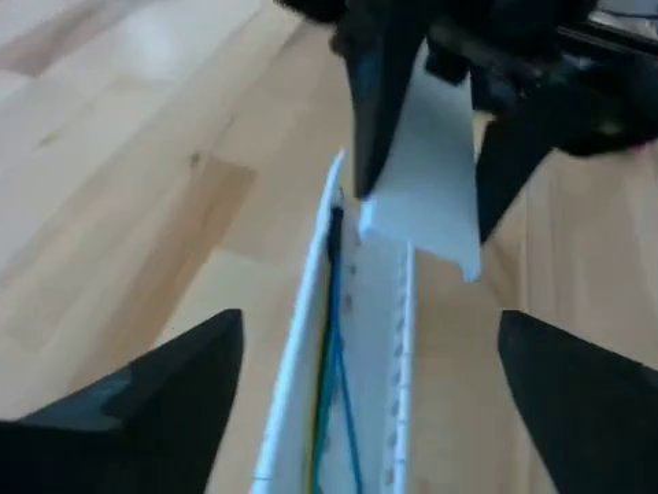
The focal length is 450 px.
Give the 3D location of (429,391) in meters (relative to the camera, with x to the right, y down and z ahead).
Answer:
(0.057, 0.082, 0.250)

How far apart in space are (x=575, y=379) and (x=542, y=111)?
16.1 centimetres

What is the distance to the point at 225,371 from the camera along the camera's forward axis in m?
0.092

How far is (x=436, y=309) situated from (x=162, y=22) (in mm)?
391

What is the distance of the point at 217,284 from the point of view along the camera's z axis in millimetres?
268

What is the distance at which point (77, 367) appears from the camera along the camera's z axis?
22.5cm

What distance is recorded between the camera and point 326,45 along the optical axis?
1.563 feet

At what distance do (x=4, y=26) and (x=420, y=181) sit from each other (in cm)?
41.2

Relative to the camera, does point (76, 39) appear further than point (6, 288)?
Yes

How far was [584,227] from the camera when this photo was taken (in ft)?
1.201

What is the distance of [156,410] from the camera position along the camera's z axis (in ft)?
0.211

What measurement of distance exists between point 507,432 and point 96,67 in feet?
1.367

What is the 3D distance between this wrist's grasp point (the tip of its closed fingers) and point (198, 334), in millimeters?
42

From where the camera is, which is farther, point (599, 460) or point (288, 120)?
point (288, 120)

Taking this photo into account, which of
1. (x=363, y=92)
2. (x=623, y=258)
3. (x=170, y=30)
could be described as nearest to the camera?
(x=363, y=92)

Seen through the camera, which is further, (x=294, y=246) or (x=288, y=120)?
(x=288, y=120)

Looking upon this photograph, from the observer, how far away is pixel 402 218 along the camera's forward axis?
197 millimetres

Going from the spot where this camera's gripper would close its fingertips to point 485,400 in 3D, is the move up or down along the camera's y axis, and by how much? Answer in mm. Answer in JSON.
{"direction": "down", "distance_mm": 68}

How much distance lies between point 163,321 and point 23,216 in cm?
11.8

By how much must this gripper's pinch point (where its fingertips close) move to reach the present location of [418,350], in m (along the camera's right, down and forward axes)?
(0.043, 0.042, 0.156)

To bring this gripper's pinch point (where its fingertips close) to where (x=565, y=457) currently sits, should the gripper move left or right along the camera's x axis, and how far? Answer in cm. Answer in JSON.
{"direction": "right", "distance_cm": 3.2}

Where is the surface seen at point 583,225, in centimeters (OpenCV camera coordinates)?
(21.3, -1.8, 36.7)

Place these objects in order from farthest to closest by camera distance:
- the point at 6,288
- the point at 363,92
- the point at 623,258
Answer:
the point at 623,258 > the point at 6,288 > the point at 363,92

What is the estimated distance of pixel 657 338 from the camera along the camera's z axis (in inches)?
12.06

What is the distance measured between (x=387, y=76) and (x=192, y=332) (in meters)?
0.137

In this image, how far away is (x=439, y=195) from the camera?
210 mm

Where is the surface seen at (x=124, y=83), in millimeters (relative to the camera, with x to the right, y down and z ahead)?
(-172, -138, 373)
